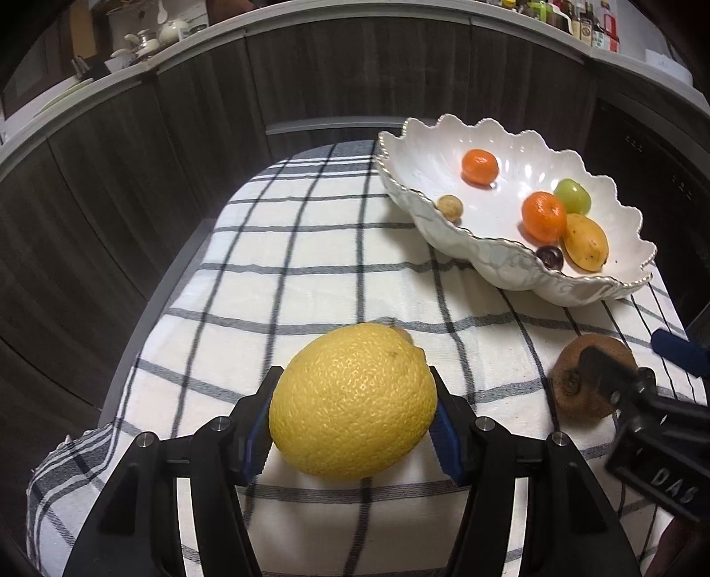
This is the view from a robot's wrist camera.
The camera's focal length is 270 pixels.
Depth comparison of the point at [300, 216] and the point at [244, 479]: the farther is the point at [300, 216].
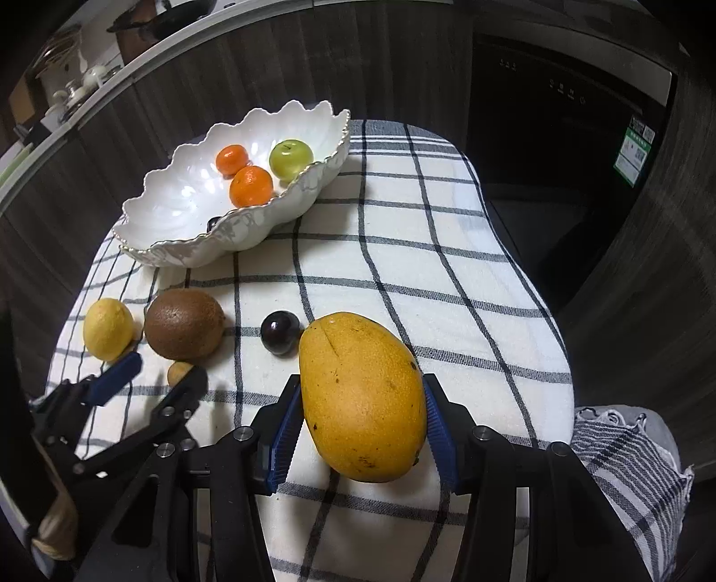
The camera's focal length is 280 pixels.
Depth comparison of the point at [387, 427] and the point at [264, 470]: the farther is the point at [387, 427].
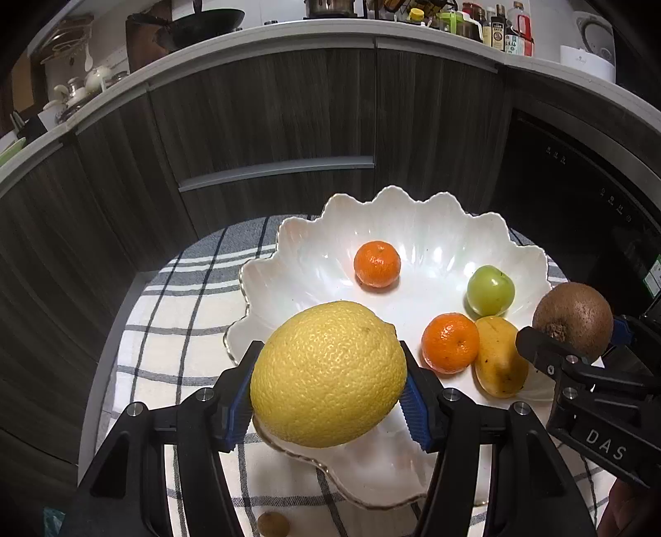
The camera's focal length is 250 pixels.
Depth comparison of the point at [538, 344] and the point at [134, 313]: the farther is the point at [134, 313].
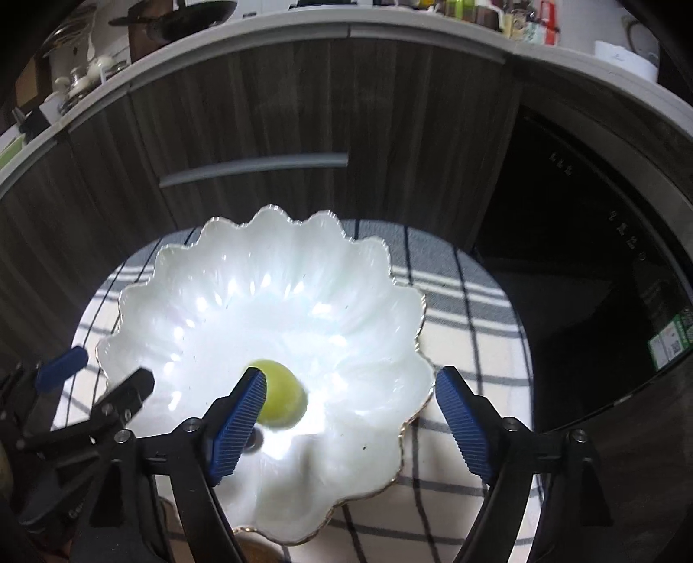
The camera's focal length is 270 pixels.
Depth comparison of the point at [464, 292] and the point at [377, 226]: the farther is the point at [377, 226].
